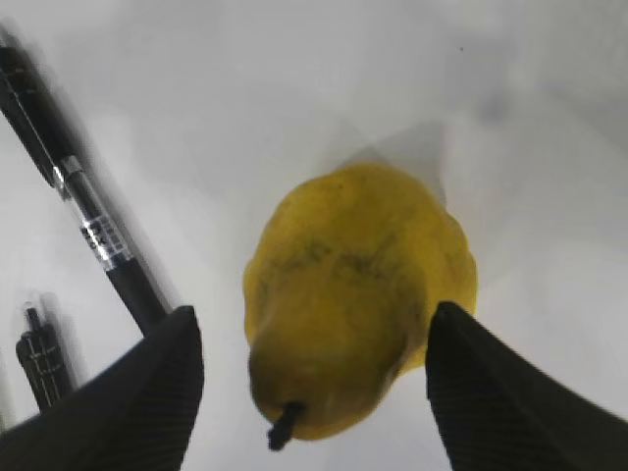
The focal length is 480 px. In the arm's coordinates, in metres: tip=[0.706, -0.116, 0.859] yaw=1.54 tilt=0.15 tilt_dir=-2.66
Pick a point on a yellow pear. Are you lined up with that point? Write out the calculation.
Yellow pear: at (358, 285)
Spot straight below the gripper: (311, 317)
Gap right in the image: about 0.012 m
Gap up in the image: about 0.009 m
Image right, in the arm's axes = (cos(yaw), sin(yaw)) = (cos(1.54), sin(1.54)) = (0.031, 1.000)
Image up, in the arm's axes = (-sin(yaw), cos(yaw)) = (-1.000, 0.031)
Move = gap right * image right + gap up * image up = 0.012 * (0.031, 1.000) + 0.009 * (-1.000, 0.031) = (-0.009, 0.012) m
Goal = tip + move = (0.706, -0.116) + (-0.009, 0.012) = (0.697, -0.104) m
Distance to move = sqrt((-0.009)^2 + 0.012^2) = 0.015 m
Lined up (within 0.02 m)? 0.015 < 0.02, so yes
